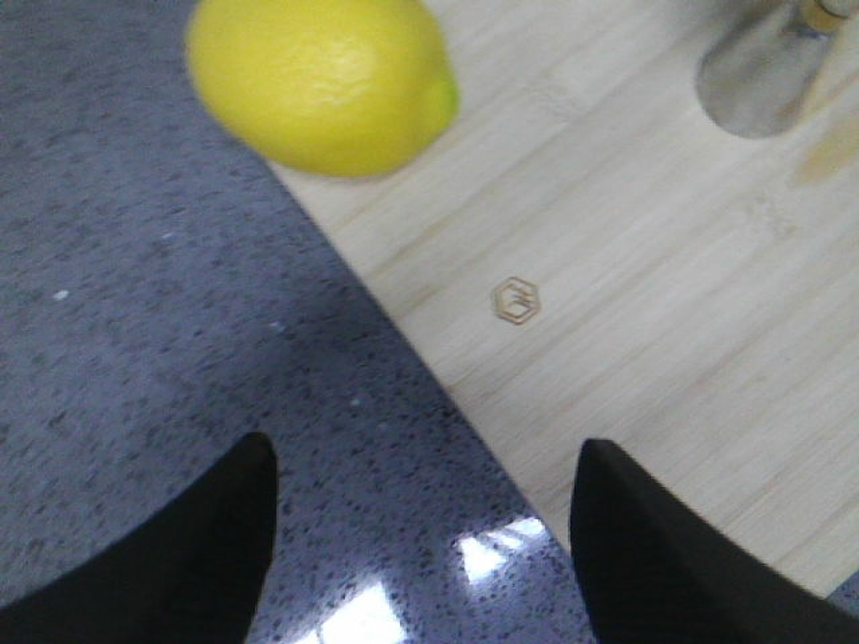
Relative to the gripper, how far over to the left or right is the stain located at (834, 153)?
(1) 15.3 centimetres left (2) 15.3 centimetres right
(2) 15.3 centimetres right
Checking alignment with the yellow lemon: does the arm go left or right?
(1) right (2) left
(2) left
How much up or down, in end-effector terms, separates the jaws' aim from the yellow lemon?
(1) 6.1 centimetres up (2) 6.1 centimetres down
(1) 6.1 centimetres up
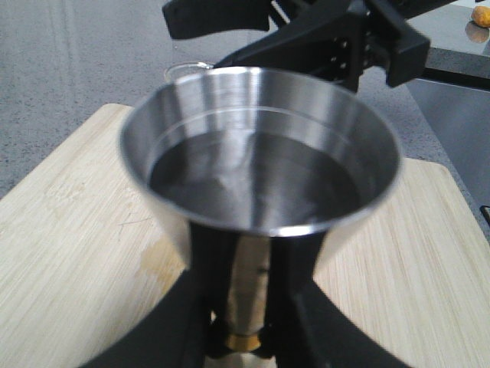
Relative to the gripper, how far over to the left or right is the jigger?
0.3 centimetres right
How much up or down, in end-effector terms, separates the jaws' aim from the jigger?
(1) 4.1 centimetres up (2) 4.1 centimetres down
(1) 4.1 centimetres up
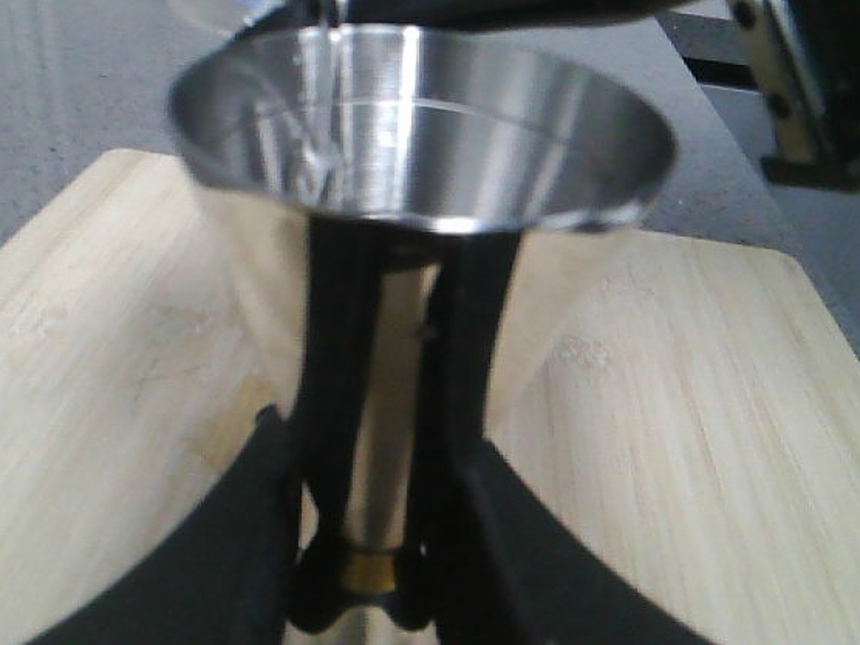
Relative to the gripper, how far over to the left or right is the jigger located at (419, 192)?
0.6 centimetres right
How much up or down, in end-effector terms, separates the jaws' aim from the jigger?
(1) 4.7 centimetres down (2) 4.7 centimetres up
(2) 4.7 centimetres up
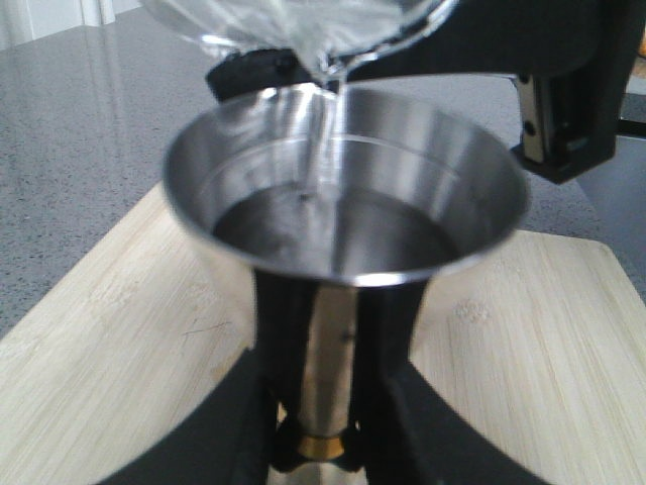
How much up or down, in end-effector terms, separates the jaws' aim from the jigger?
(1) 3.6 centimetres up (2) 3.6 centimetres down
(1) 3.6 centimetres up
